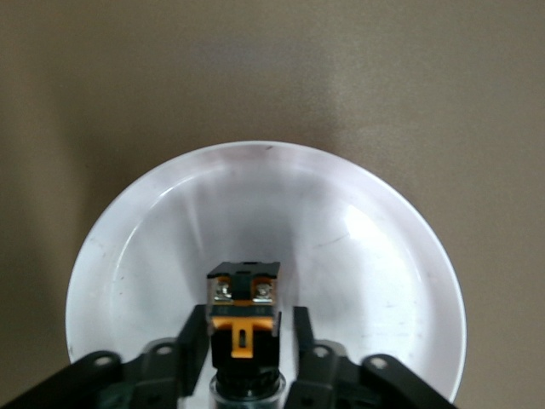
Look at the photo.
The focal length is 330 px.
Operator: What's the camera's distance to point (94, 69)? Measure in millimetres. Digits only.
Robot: 156
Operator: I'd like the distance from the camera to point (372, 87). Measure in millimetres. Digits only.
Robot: 151
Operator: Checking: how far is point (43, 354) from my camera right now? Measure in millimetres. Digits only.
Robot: 182
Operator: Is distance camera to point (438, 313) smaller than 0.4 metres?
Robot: Yes
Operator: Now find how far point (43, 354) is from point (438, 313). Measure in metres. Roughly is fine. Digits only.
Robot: 0.21
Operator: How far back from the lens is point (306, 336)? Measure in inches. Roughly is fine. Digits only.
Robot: 5
